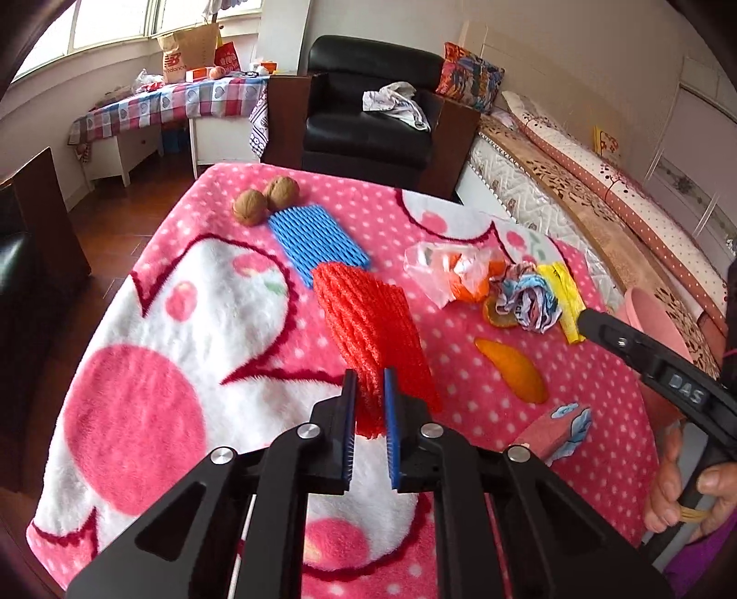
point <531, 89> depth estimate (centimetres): 121.2
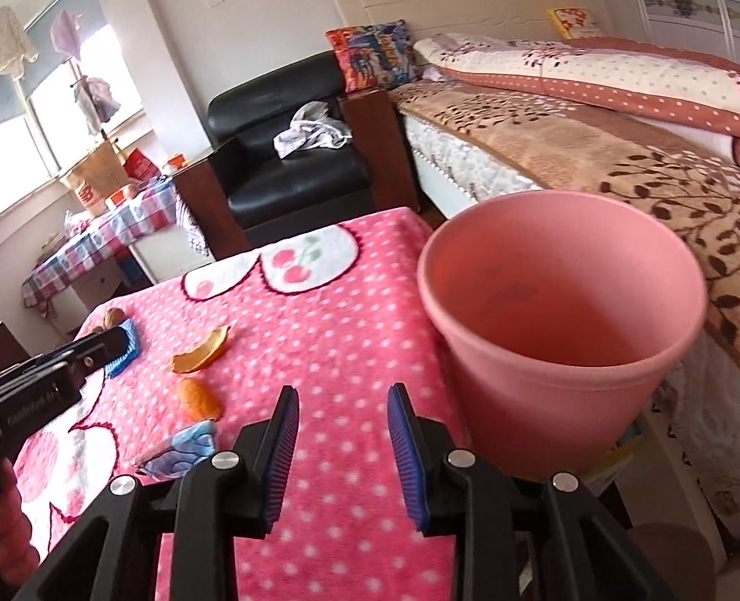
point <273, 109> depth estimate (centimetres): 151.7
